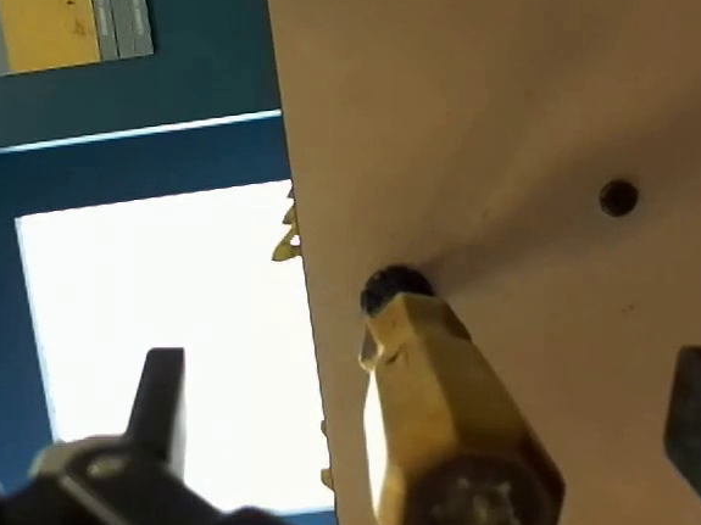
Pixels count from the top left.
> distance camera the point at (558, 330)
A: 0.34 m
B: 0.59 m
A
> distance camera the point at (29, 124)
A: 2.77 m
B: 1.95 m
B
> Does the gap between the lens and the point at (94, 357) exceed 4.9 m?
A: Yes
B: No
B
> Say which is more distant from the camera: the point at (206, 362) or the point at (523, 355).
A: the point at (206, 362)
B: the point at (523, 355)
A
> Give me the range from the camera to the point at (81, 322).
A: 6.41 m
B: 3.40 m
C: 1.81 m
B
> Please verify whether the lens is less than 0.6 m from the point at (662, 149).
A: Yes
B: No
A
